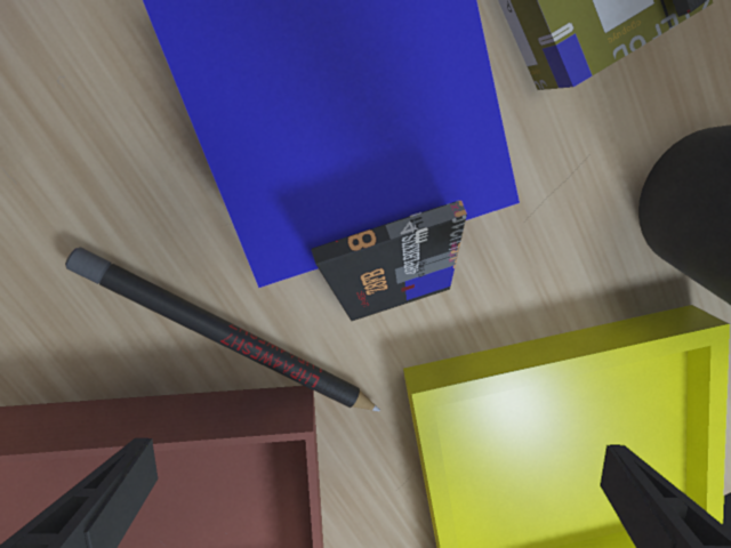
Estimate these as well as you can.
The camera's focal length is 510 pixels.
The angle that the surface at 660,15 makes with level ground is 0 deg.
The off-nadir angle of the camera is 18 deg.
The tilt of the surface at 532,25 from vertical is 0 deg.
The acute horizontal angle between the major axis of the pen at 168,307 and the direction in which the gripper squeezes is 32 deg.
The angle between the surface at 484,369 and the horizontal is 90 deg.
